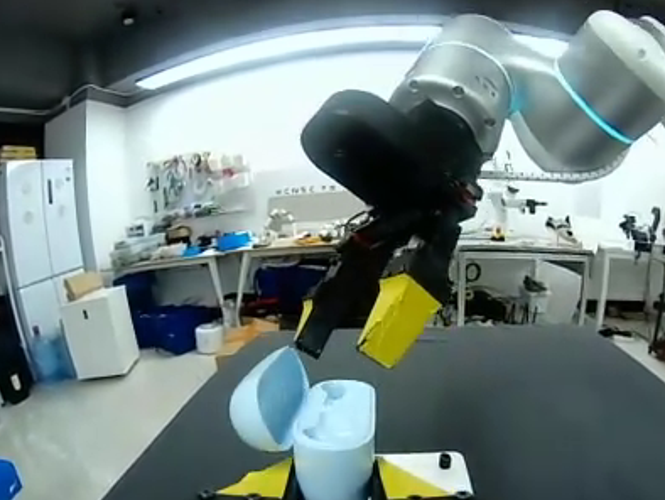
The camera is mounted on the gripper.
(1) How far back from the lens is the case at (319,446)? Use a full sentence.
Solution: The picture puts the case at (319,446) at a depth of 8.6 cm.
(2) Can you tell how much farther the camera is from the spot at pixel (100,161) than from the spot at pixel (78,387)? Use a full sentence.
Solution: The depth of the spot at pixel (100,161) exceeds that of the spot at pixel (78,387) by 99.4 cm.
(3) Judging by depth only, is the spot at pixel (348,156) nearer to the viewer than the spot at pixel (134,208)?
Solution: yep
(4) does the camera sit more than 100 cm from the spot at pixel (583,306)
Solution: yep
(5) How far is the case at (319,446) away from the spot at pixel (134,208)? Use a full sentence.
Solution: The distance from the case at (319,446) to the spot at pixel (134,208) is 396.7 cm.
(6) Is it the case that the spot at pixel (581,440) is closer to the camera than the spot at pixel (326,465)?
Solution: nope
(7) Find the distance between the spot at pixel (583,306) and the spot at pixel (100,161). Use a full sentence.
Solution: A straight line from the spot at pixel (583,306) to the spot at pixel (100,161) would be 436.6 cm long.
